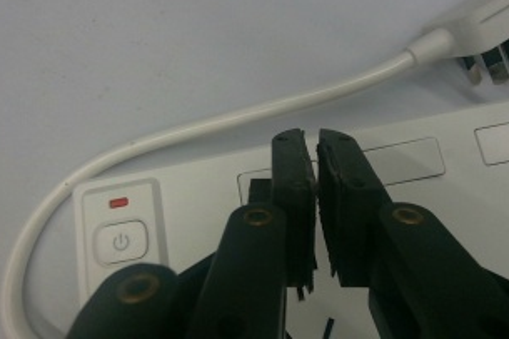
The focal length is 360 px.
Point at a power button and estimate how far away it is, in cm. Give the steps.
Pixel: (122, 237)
Edge pixels: (96, 246), (145, 238)
Size in pixels = √((145 − 96)² + (246 − 238)²) = 50 px
True size ≈ 1.8 cm
Distance from the camera = focal length × true size / size in pixels = 360 × 1.8 / 50 = 13.0 cm
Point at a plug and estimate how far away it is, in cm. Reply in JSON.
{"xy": [483, 22], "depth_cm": 12.8}
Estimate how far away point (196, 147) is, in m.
0.161
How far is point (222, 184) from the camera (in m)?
0.131
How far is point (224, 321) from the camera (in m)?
0.050
